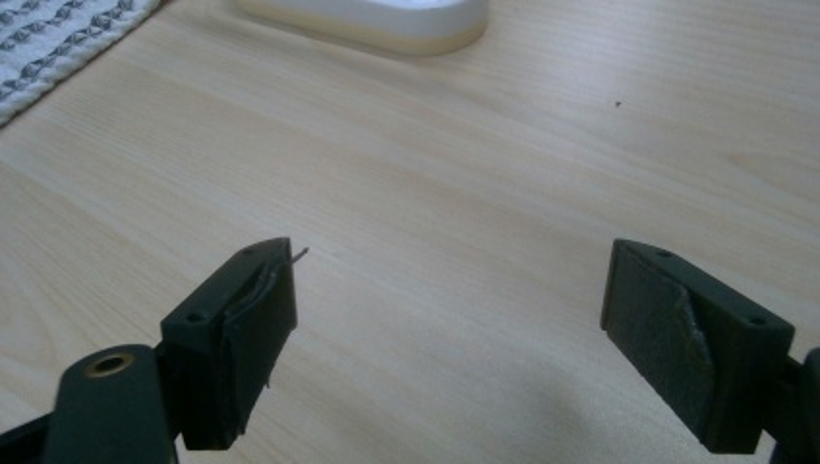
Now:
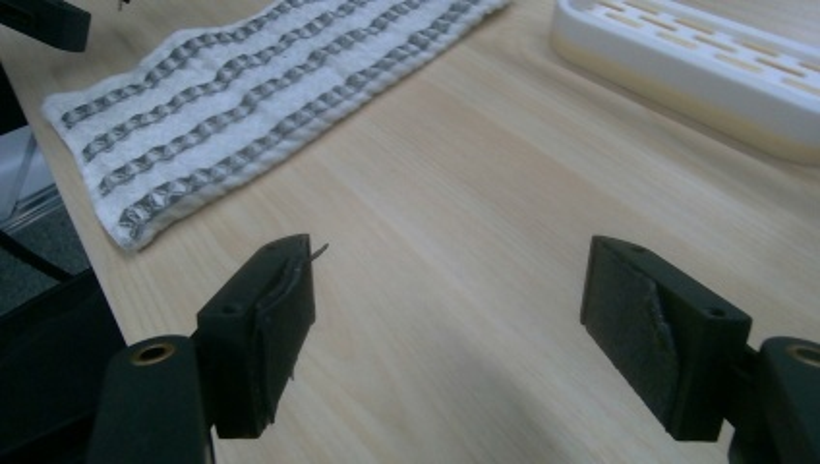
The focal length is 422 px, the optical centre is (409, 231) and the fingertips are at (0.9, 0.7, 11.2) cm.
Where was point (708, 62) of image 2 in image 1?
out of view
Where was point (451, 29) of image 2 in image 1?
[136, 6]
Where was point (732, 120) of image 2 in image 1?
[368, 32]
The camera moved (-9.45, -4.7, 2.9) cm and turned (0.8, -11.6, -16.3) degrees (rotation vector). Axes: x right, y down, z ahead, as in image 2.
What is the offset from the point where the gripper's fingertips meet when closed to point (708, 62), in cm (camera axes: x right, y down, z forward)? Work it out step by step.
In image 1: out of view, so can't triangulate
Depth ≈ 19.0 cm
Right of the camera ≈ 13.6 cm
Down from the camera ≈ -7.7 cm
From the fingertips = (right, down, depth) - fingertips = (13.6, -7.7, 19.0) - (0.9, 0.7, 11.2) = (12.7, -8.4, 7.8) cm
Would the fingertips close on that exact spot? no
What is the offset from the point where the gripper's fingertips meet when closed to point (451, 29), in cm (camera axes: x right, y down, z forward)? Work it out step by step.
In image 1: (136, 6)
Lens distortion: small
Without the rotation = (136, 6) rotated by (-0.8, 11.6, 16.3) degrees = (309, -18)
Parallax in x = 309 - 451 = -142 px
Pixels from centre = 309 - 409 = -100 px
Depth = (focal length · move right - pixels from centre · move ahead) / parallax = (422 · (-9.45) - (-100) · 2.9) / (-142) = (-3987.9 - (-290)) / (-142) = -3697.9 / (-142) = 26.0 cm
Right of the camera = (x - centre x) · depth / focal length = (451 - 409) · 26.0 / 422 = 2.6 cm
Down from the camera = (y - centre y) · depth / focal length = (29 - 231) · 26.0 / 422 = -12.4 cm
From the fingertips = (right, down, depth) - fingertips = (2.6, -12.4, 26.0) - (0.9, 0.7, 11.2) = (1.7, -13.1, 14.8) cm
Would the fingertips close on that exact spot? no
